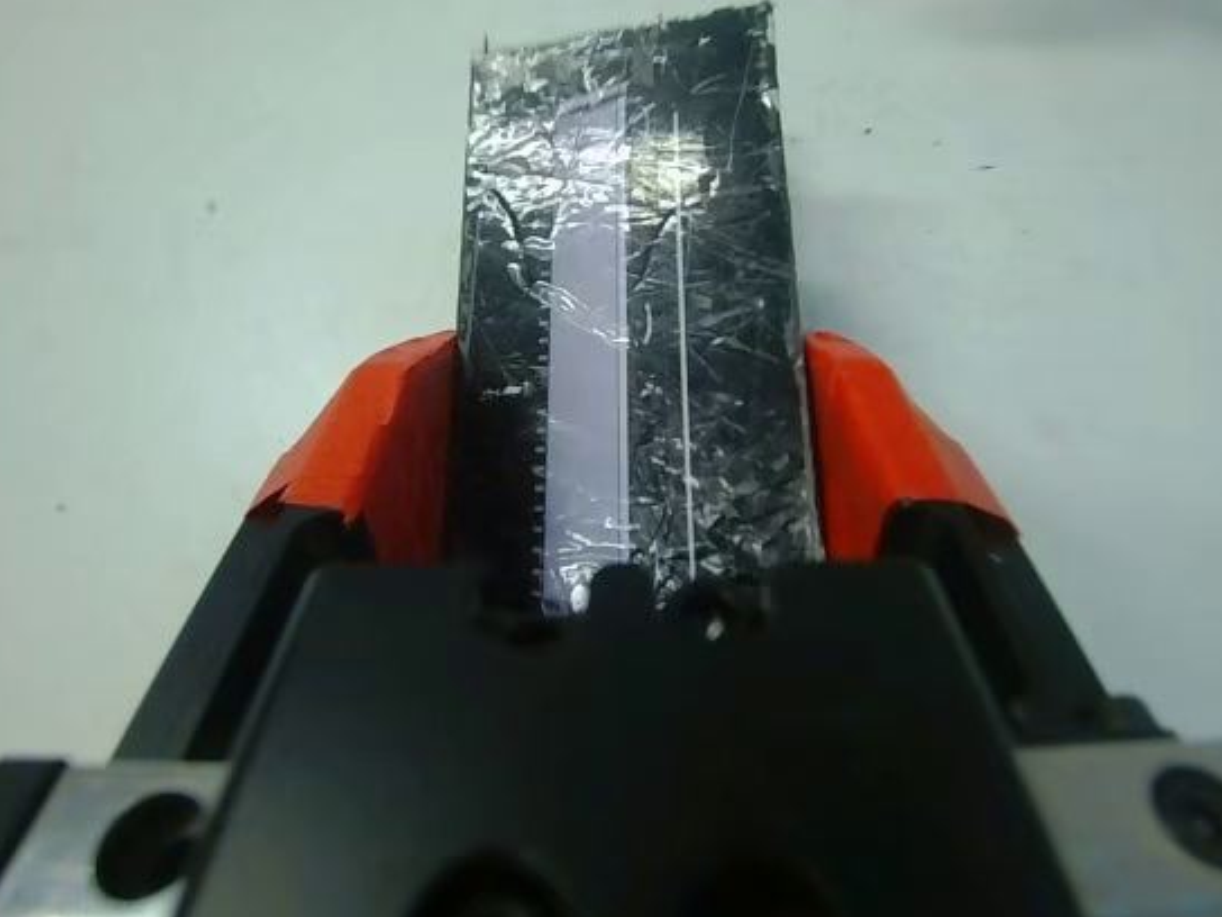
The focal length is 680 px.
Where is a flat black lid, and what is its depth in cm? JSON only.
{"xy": [630, 279], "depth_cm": 11.9}
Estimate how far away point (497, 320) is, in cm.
12.1
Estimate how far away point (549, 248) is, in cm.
12.4
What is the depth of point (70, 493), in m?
0.150
